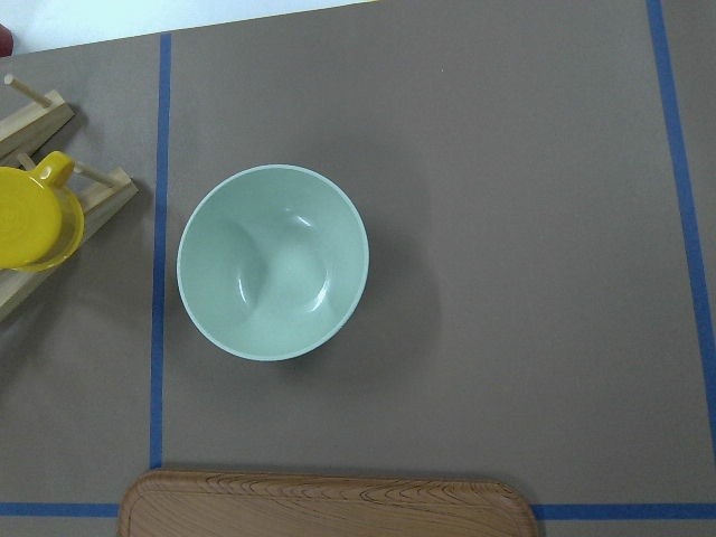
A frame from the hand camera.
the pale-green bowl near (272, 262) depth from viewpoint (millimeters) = 404
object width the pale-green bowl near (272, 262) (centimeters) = 13.4
